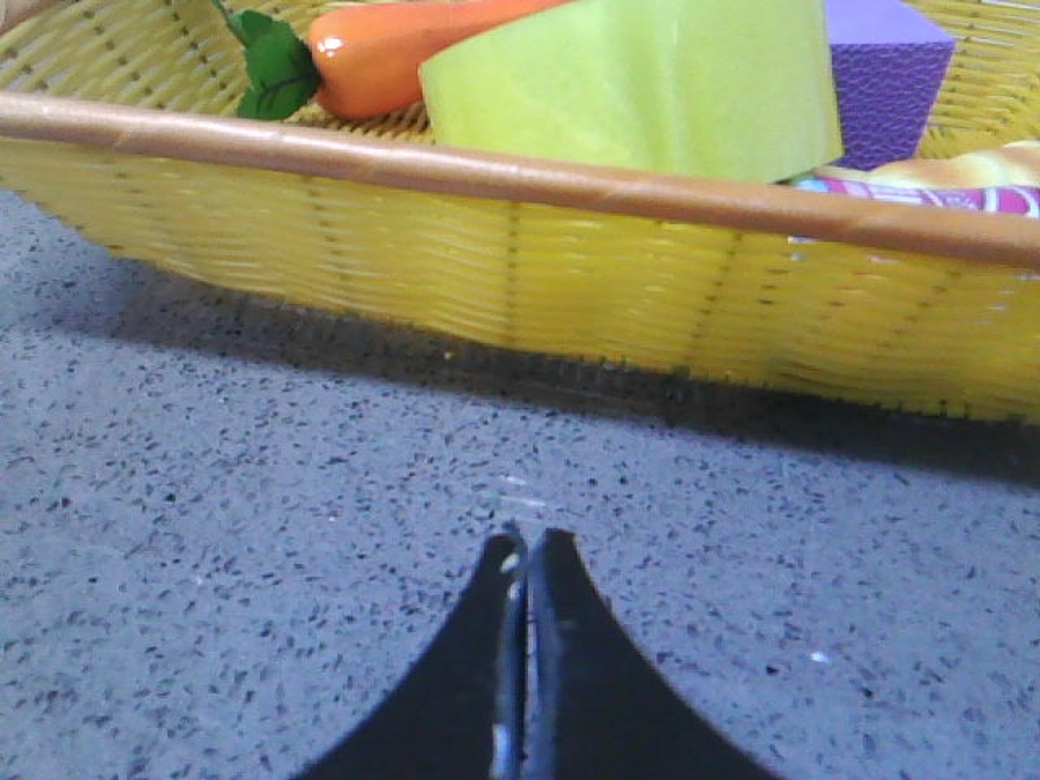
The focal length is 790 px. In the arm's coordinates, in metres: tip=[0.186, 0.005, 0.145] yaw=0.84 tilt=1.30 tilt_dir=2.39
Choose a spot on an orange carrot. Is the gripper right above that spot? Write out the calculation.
Orange carrot: at (408, 39)
Spot straight below the gripper: (518, 744)
Offset right in the image ~ -0.042 m
Offset up in the image ~ 0.258 m
Image right, in the arm's axes = (cos(yaw), sin(yaw)) = (cos(0.84), sin(0.84)) = (0.667, 0.745)
Image up, in the arm's axes = (-sin(yaw), cos(yaw)) = (-0.745, 0.667)
Move = offset right * image right + offset up * image up = -0.042 * (0.667, 0.745) + 0.258 * (-0.745, 0.667) = (-0.220, 0.141) m
Goal = tip + move = (0.186, 0.005) + (-0.220, 0.141) = (-0.034, 0.146) m
Length of the move = sqrt((-0.220)**2 + 0.141**2) = 0.261 m
Lined up (within 0.02 m)? 0.261 >= 0.02, so no
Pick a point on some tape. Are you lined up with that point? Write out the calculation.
Tape: at (652, 82)
Spot straight below the gripper: (518, 744)
Offset right in the image ~ 0.028 m
Offset up in the image ~ 0.106 m
Image right, in the arm's axes = (cos(yaw), sin(yaw)) = (cos(0.84), sin(0.84)) = (0.667, 0.745)
Image up, in the arm's axes = (-sin(yaw), cos(yaw)) = (-0.745, 0.667)
Move = offset right * image right + offset up * image up = 0.028 * (0.667, 0.745) + 0.106 * (-0.745, 0.667) = (-0.060, 0.092) m
Goal = tip + move = (0.186, 0.005) + (-0.060, 0.092) = (0.126, 0.097) m
Length of the move = sqrt((-0.060)**2 + 0.092**2) = 0.110 m
Lined up (within 0.02 m)? 0.110 >= 0.02, so no
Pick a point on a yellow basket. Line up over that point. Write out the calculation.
Yellow basket: at (488, 259)
Spot straight below the gripper: (518, 744)
Offset right in the image ~ -0.007 m
Offset up in the image ~ 0.088 m
Image right, in the arm's axes = (cos(yaw), sin(yaw)) = (cos(0.84), sin(0.84)) = (0.667, 0.745)
Image up, in the arm's axes = (-sin(yaw), cos(yaw)) = (-0.745, 0.667)
Move = offset right * image right + offset up * image up = -0.007 * (0.667, 0.745) + 0.088 * (-0.745, 0.667) = (-0.070, 0.053) m
Goal = tip + move = (0.186, 0.005) + (-0.070, 0.053) = (0.116, 0.058) m
Length of the move = sqrt((-0.070)**2 + 0.053**2) = 0.088 m
Lined up already (within 0.02 m)? 0.088 >= 0.02, so no
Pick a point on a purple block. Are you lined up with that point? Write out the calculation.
Purple block: at (884, 64)
Spot straight below the gripper: (518, 744)
Offset right in the image ~ 0.129 m
Offset up in the image ~ 0.212 m
Image right, in the arm's axes = (cos(yaw), sin(yaw)) = (cos(0.84), sin(0.84)) = (0.667, 0.745)
Image up, in the arm's axes = (-sin(yaw), cos(yaw)) = (-0.745, 0.667)
Move = offset right * image right + offset up * image up = 0.129 * (0.667, 0.745) + 0.212 * (-0.745, 0.667) = (-0.072, 0.238) m
Goal = tip + move = (0.186, 0.005) + (-0.072, 0.238) = (0.114, 0.243) m
Length of the move = sqrt((-0.072)**2 + 0.238**2) = 0.249 m
Lined up (within 0.02 m)? 0.249 >= 0.02, so no
